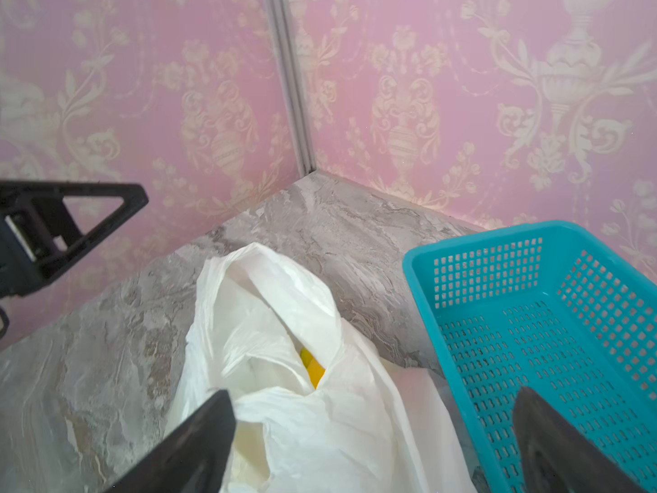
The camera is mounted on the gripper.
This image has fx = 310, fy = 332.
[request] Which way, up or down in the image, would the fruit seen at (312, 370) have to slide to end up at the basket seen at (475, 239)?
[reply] up
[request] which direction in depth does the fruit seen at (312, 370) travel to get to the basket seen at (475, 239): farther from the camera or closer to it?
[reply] farther
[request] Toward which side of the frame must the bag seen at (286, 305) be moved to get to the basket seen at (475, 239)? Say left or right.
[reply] right
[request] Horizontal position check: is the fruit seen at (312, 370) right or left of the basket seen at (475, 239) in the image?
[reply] left
